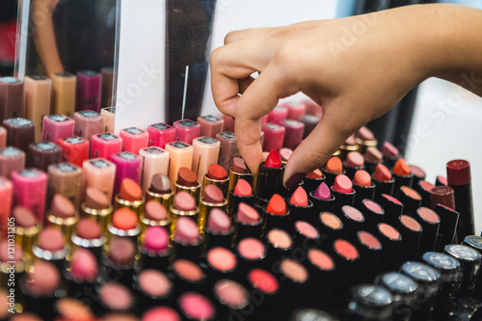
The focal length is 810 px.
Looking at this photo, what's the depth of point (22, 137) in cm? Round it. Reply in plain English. From where the picture was taken, point (22, 137) is about 56 cm away.
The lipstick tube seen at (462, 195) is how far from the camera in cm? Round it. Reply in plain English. The estimated depth of the lipstick tube seen at (462, 195) from the camera is 68 cm.
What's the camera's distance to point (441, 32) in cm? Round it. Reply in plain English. Looking through the camera, point (441, 32) is about 58 cm away.
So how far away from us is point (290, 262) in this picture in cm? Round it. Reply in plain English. Measured from the camera, point (290, 262) is 55 cm away.
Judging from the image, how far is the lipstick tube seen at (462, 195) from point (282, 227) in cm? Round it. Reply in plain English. The lipstick tube seen at (462, 195) and point (282, 227) sit about 18 cm from each other.
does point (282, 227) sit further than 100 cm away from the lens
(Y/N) N
